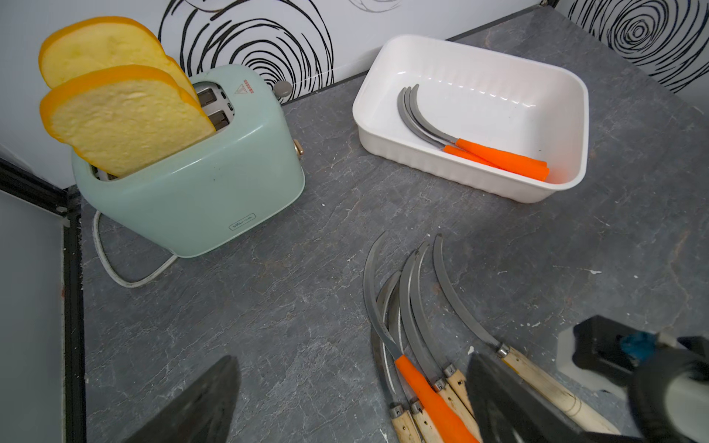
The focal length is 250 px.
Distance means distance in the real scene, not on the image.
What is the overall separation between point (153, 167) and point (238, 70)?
147 millimetres

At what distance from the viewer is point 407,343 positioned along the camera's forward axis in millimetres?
330

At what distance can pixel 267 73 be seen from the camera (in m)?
0.491

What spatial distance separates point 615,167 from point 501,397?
0.565 metres

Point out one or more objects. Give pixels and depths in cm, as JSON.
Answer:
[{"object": "storage box", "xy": [575, 114], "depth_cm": 40.3}]

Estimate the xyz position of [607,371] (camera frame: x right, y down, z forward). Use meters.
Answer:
(0.166, 0.090, 0.161)

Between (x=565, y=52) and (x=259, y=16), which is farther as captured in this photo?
(x=565, y=52)

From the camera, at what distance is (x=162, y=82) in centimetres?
20.7

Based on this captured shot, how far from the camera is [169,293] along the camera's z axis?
0.364m

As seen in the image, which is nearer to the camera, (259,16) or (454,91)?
(259,16)

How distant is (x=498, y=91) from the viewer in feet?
1.603

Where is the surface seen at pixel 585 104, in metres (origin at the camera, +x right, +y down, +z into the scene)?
(0.370, -0.178, 0.393)

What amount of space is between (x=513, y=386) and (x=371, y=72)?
467 millimetres

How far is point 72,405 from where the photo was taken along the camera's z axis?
0.353 metres

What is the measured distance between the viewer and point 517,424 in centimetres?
6.9

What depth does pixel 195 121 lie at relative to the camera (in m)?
0.252

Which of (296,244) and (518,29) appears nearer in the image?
(296,244)

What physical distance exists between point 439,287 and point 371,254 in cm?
10.7
